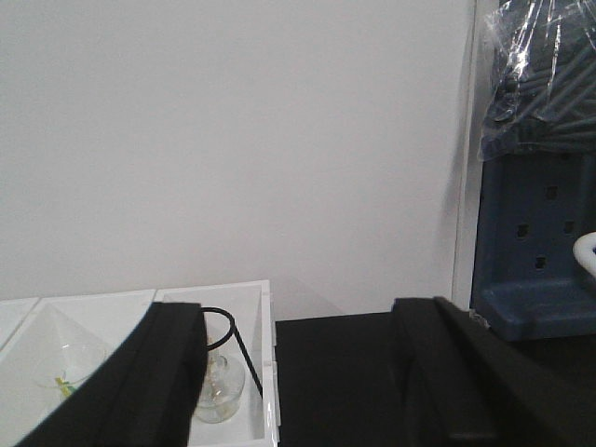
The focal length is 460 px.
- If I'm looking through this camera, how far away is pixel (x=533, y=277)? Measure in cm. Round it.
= 71
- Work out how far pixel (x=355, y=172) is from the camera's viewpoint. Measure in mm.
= 668
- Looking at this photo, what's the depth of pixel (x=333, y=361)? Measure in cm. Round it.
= 65
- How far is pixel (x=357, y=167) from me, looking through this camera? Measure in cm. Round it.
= 66
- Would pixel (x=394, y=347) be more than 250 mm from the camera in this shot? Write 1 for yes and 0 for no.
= 0
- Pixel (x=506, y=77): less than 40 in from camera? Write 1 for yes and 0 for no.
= 1
